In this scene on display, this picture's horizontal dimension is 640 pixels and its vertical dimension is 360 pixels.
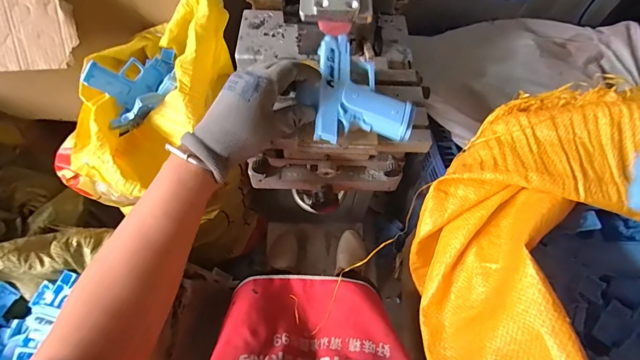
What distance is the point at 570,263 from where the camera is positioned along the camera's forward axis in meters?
0.37

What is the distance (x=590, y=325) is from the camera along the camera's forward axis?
0.36 m

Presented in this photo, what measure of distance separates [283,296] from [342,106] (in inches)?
15.92

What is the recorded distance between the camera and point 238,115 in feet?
1.01

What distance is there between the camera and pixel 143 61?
0.69 m

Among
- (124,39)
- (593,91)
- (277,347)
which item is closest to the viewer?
(593,91)

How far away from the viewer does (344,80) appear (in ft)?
1.21

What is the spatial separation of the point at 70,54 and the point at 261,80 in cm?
53.6

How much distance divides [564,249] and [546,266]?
0.03m

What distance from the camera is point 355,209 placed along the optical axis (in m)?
1.02

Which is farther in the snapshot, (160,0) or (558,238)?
(160,0)

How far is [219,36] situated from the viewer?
0.61 meters

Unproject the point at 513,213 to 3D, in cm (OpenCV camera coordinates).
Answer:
(20.3, 3.5, 34.9)

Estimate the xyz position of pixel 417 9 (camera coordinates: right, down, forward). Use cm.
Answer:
(33.9, -59.7, 116.4)

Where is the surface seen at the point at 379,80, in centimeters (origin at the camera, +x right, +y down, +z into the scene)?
(7.5, -12.7, 42.4)

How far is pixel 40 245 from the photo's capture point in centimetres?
58.3

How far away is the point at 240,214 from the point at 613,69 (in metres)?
0.96

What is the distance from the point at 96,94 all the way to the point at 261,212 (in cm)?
60.1

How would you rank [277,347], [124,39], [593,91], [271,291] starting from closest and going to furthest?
1. [593,91]
2. [277,347]
3. [271,291]
4. [124,39]

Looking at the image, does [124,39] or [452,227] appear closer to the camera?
[452,227]

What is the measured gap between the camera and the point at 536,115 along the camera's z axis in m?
0.35

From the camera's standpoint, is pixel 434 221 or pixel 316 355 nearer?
pixel 434 221

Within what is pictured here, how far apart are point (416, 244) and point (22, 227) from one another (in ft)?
3.58
